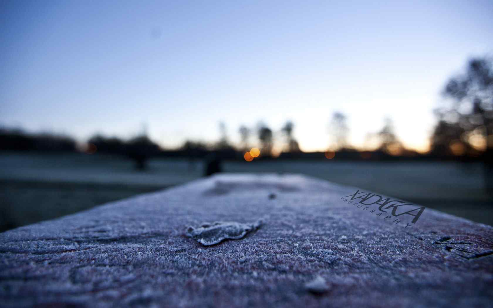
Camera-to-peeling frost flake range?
5.9 in or so.

